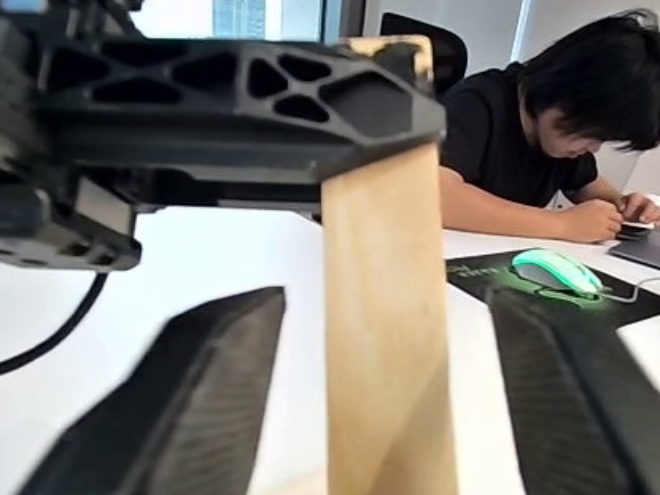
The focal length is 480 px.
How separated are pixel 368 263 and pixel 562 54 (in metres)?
0.95

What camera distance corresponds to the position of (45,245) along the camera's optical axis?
101mm

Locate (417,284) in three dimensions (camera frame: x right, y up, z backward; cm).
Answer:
(1.8, -0.7, -9.7)

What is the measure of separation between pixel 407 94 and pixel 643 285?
0.71m

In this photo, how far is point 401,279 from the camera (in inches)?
3.84

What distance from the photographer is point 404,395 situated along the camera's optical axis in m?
0.09

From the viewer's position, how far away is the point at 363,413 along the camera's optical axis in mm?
93

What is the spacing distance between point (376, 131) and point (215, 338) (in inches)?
2.03

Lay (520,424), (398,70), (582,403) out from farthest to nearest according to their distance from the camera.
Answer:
(398,70) > (520,424) > (582,403)

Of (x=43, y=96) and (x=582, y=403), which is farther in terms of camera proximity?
(x=43, y=96)

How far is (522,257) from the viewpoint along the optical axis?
0.65 metres

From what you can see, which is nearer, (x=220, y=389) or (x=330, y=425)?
(x=220, y=389)

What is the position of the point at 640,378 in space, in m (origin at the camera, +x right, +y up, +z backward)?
(0.043, -0.018, -0.063)

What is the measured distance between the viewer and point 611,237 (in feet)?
2.79

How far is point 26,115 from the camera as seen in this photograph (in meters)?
0.10

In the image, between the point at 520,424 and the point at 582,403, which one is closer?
the point at 582,403

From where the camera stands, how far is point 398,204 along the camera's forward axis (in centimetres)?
10.0

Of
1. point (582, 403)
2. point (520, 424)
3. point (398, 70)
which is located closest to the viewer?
point (582, 403)

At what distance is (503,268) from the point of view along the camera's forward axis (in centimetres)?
67.8

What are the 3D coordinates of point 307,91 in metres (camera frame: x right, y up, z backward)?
(-0.004, 0.031, -0.099)

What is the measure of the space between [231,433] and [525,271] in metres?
0.64

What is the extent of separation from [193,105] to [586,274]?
62.8 cm

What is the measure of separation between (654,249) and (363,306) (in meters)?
0.92
